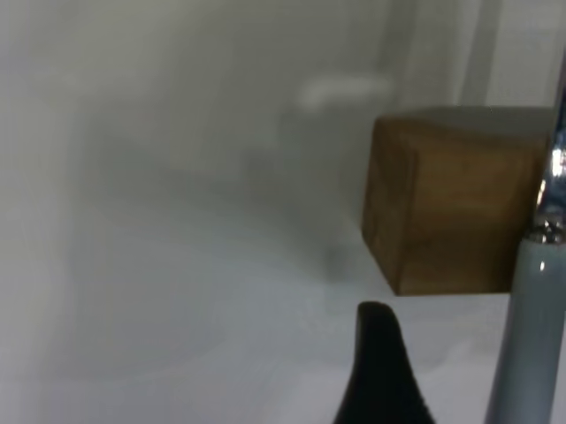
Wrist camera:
**distance from the point at <485, 374> to the point at <355, 286>?
[A] 4.2 cm [B] 5.9 cm**
B

**Say the depth of the point at <355, 286>.
[A] 36.9 cm [B] 16.9 cm**
B

**Compared with the point at <9, 247>, is the point at <430, 390> closer to the camera?
[A] Yes [B] No**
B

**Am I right that the point at <160, 137> is closer to the camera than the point at <485, 374>, or not?
[A] Yes [B] No**
A

**Let me know whether the point at <72, 45> is farther from the camera than 7 cm.
[A] No [B] Yes**
B

**Tell me the distance from the viewpoint to the point at <134, 224>.
[A] 3.2 cm [B] 9.1 cm [C] 15.3 cm [D] 5.4 cm**
C

**Taking depth into account, what's the distance between the point at <72, 45> and the point at <9, 247>?
[A] 5.9 cm [B] 3.3 cm**
A

